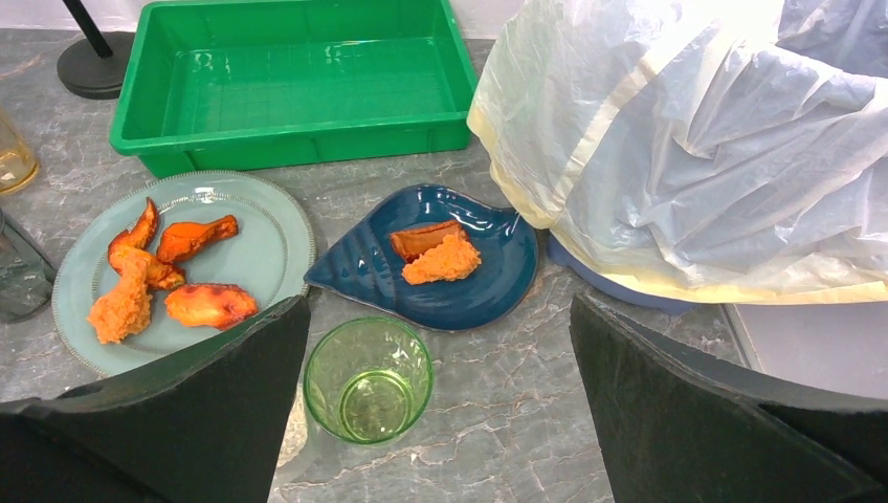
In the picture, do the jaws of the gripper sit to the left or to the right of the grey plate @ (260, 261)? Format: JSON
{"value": "right"}
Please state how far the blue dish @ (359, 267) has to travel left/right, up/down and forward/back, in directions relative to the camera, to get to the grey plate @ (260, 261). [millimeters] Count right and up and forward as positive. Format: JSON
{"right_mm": -95, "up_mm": 6, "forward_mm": 5}
